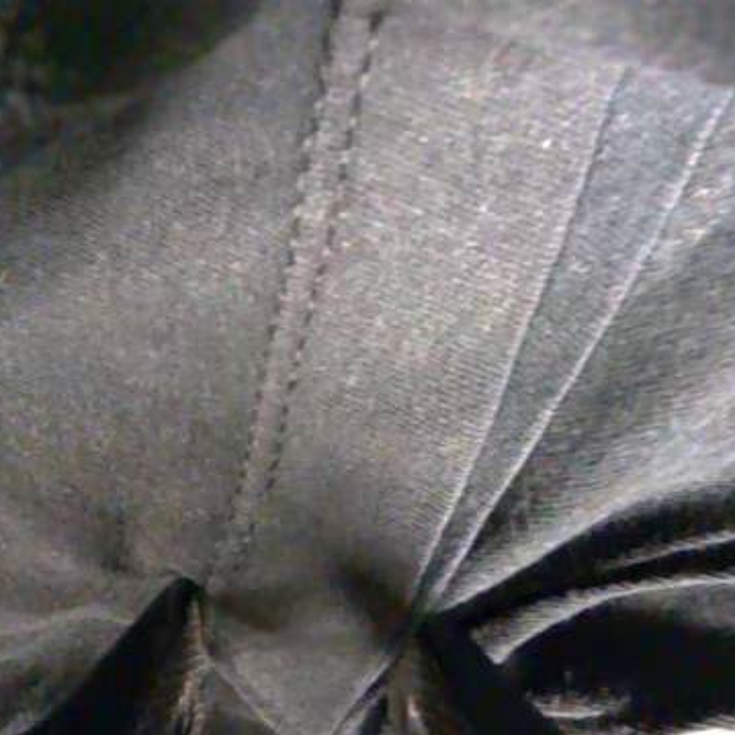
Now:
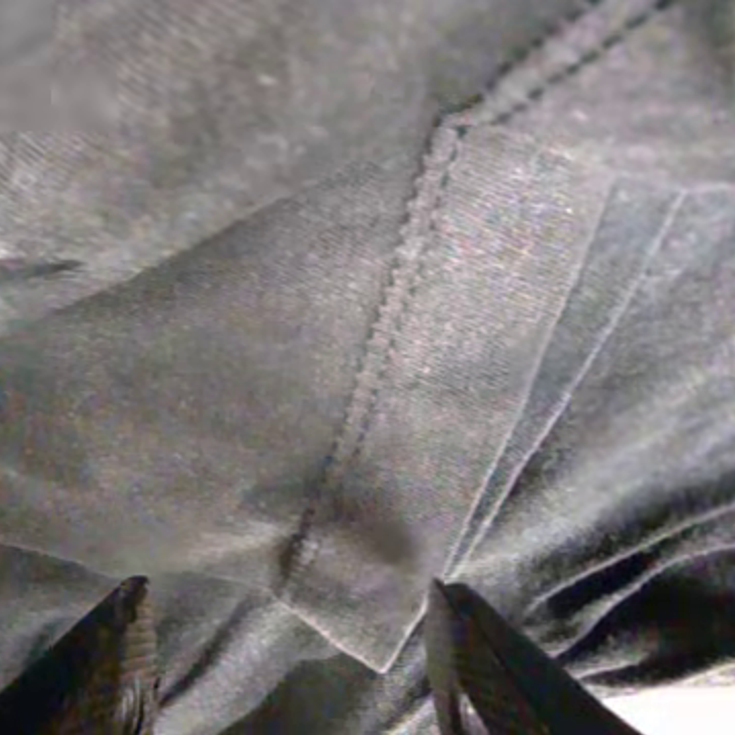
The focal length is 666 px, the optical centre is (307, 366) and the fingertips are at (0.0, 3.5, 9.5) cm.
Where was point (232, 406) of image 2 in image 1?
[100, 432]
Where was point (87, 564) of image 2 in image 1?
out of view
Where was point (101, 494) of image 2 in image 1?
out of view
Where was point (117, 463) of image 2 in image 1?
out of view
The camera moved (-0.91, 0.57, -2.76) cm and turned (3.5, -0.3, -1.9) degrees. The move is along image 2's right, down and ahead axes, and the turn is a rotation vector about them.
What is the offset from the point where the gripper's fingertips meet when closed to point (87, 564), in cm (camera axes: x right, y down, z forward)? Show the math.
Same point in image 1: out of view, so can't triangulate
Estimated depth ≈ 12.5 cm
Right of the camera = (x - centre x) · depth / focal length = (87 - 307) · 12.5 / 666 = -4.1 cm
Down from the camera = (y - centre y) · depth / focal length = (564 - 366) · 12.5 / 666 = 3.7 cm
From the fingertips = (right, down, depth) - fingertips = (-4.1, 3.7, 12.5) - (0.0, 3.5, 9.5) = (-4.1, 0.2, 3.0) cm
If I closed now, would that point be between the fingertips? no
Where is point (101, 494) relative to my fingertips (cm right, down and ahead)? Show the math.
Same point in image 1: out of view, so can't triangulate
Estimated depth ≈ 11.4 cm
Right of the camera = (x - centre x) · depth / focal length = (101 - 307) · 11.4 / 666 = -3.5 cm
Down from the camera = (y - centre y) · depth / focal length = (494 - 366) · 11.4 / 666 = 2.2 cm
From the fingertips = (right, down, depth) - fingertips = (-3.5, 2.2, 11.4) - (0.0, 3.5, 9.5) = (-3.5, -1.3, 1.9) cm
If I closed now, would that point be between the fingertips? no
